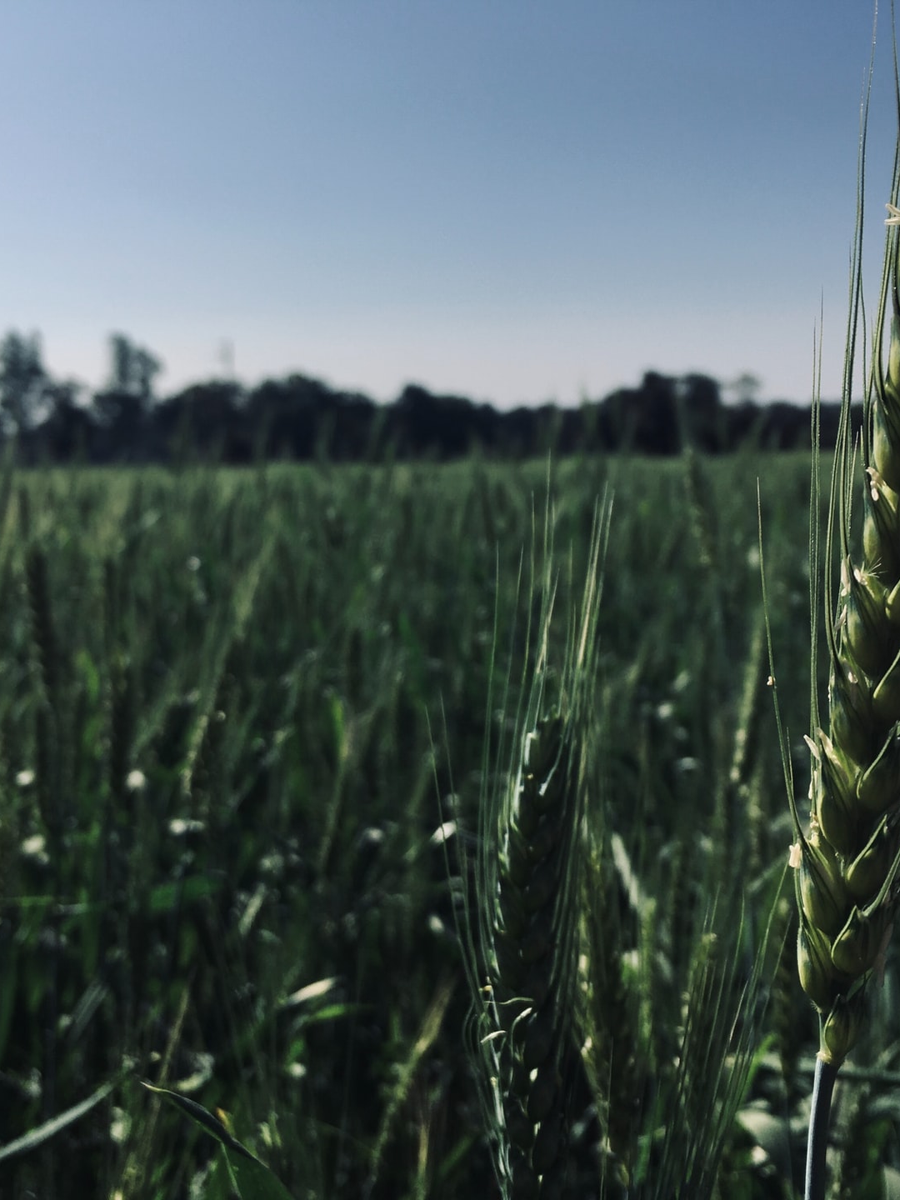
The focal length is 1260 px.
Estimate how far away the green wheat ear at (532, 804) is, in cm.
19.6
